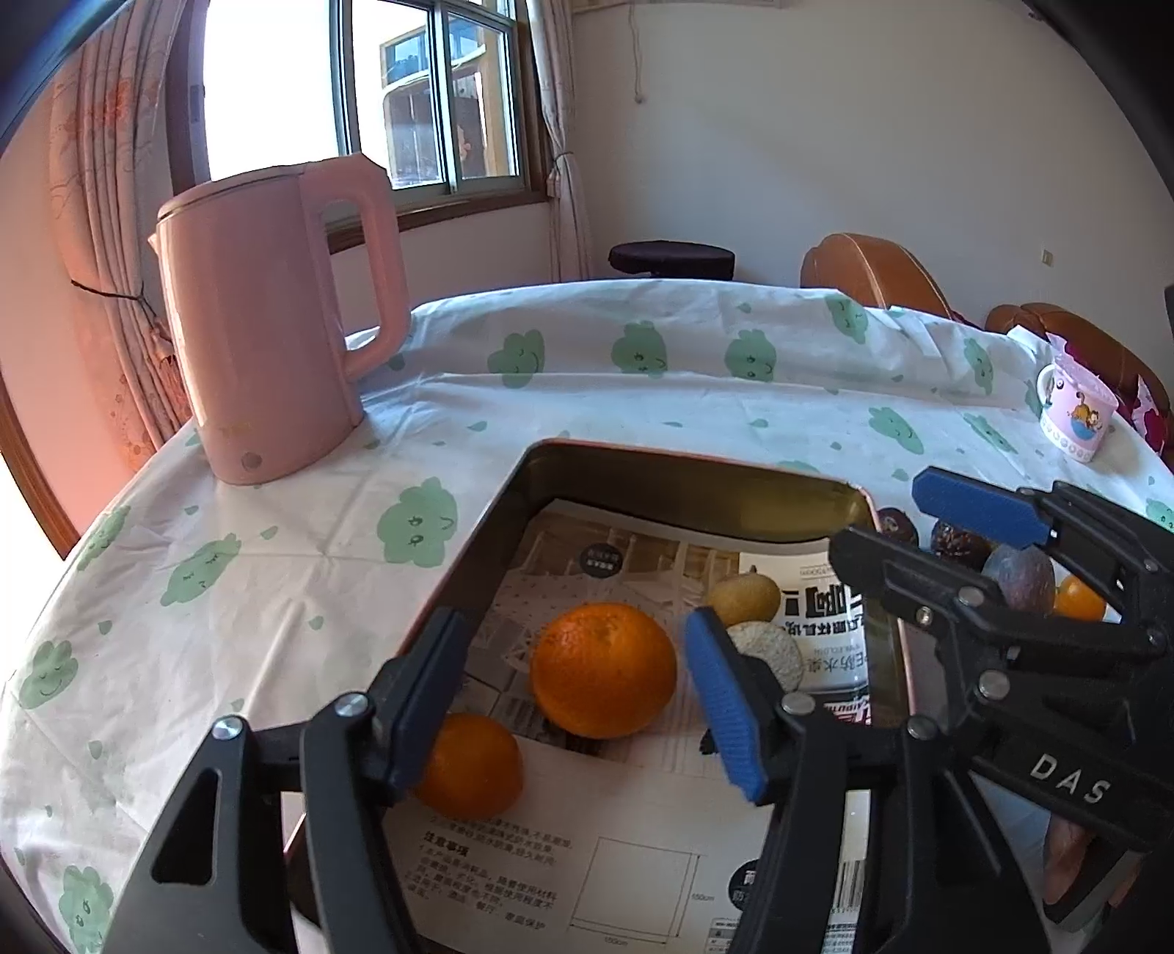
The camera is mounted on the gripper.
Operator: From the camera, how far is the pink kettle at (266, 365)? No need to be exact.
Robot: approx. 24 cm
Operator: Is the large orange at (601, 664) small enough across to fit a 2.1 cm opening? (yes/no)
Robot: no
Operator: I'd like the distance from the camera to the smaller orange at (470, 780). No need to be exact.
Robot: approx. 10 cm
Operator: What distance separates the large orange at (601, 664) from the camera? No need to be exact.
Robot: approx. 12 cm
